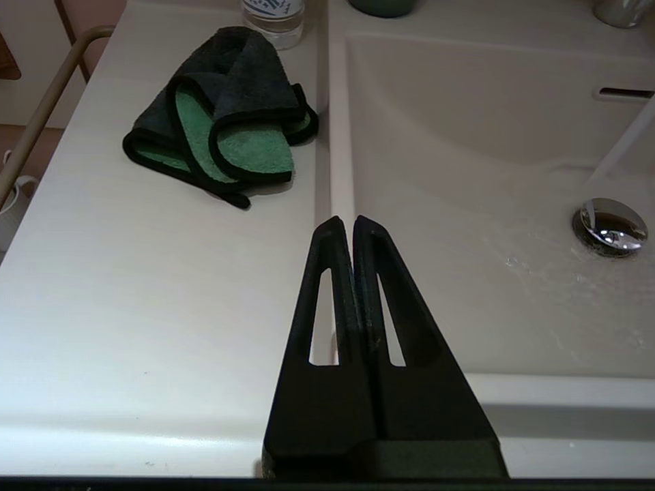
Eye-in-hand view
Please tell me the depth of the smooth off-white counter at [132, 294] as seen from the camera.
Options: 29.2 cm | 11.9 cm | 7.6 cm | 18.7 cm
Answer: 29.2 cm
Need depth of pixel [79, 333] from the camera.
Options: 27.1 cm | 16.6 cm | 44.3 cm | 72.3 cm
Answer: 27.1 cm
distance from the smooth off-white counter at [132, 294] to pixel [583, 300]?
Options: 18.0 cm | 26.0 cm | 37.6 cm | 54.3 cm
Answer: 37.6 cm
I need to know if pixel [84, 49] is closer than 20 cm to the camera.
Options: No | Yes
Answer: No
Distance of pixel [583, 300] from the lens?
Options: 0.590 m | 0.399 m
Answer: 0.399 m
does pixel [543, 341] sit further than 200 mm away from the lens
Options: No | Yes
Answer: Yes
